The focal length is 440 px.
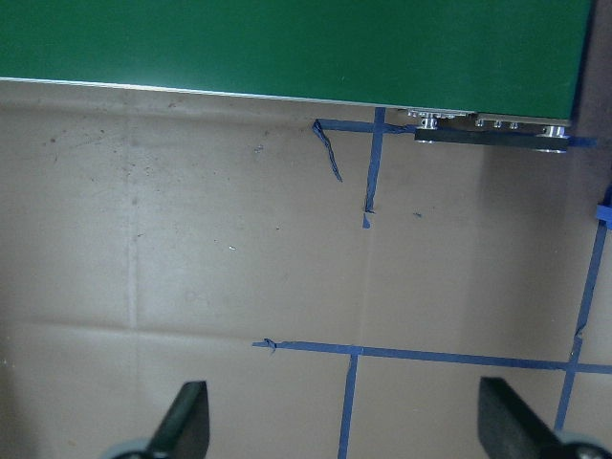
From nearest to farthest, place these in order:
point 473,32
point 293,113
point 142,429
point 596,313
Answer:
point 473,32 < point 293,113 < point 596,313 < point 142,429

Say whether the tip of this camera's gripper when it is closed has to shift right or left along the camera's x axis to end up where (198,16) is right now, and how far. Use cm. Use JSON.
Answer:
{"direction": "left", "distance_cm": 10.0}

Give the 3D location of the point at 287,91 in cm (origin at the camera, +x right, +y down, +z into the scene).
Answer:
(-1.7, -11.4, 36.5)

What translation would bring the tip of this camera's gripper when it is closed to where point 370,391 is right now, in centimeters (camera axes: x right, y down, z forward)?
(5.8, 12.5, 34.0)

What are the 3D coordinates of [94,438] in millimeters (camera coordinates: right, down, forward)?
(-254, 248, 526)

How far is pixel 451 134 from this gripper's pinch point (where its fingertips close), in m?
0.288

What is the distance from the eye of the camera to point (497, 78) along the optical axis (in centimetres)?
35.9

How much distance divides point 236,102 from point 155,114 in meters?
0.083

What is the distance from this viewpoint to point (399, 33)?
356mm

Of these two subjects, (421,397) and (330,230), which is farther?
(421,397)

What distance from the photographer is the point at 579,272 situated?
1.519 ft

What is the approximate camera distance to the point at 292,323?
487 millimetres

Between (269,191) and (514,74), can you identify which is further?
(269,191)

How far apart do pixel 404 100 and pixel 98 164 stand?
31.1 cm

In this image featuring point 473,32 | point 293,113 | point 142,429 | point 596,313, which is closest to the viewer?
point 473,32

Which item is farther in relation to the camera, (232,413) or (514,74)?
(232,413)

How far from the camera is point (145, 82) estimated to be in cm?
36.7

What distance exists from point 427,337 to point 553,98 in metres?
0.264

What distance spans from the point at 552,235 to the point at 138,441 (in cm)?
51.8

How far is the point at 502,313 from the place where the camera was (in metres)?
0.475

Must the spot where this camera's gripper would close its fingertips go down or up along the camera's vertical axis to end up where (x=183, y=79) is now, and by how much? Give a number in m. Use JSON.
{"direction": "up", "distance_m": 0.181}

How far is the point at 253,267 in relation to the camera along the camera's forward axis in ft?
1.557

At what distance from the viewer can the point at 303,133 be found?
1.455 feet

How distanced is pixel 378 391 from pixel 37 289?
0.394 m

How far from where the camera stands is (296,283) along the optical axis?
1.564 feet

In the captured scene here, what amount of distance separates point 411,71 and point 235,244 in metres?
0.242

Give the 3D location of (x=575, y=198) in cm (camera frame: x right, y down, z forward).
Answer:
(26.9, -3.1, 44.7)
